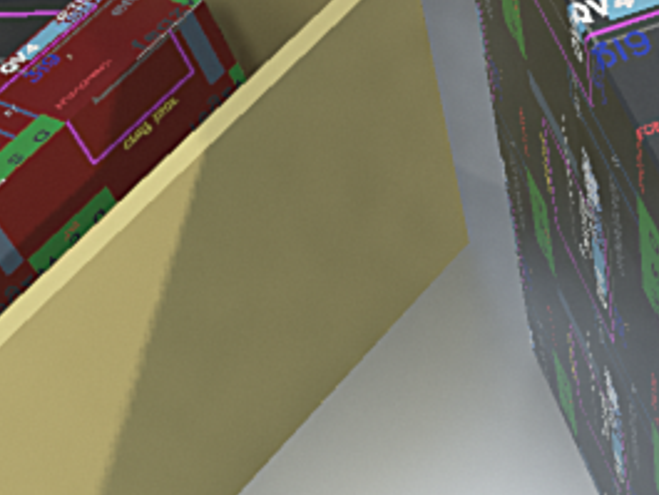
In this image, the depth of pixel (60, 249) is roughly 46.1 cm.
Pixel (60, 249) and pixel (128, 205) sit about 6.0 cm from each other.
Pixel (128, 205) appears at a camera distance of 40.7 cm.
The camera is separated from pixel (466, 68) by 57.8 cm.
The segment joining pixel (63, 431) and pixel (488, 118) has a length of 20.2 cm.
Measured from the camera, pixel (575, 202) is 35.6 cm away.
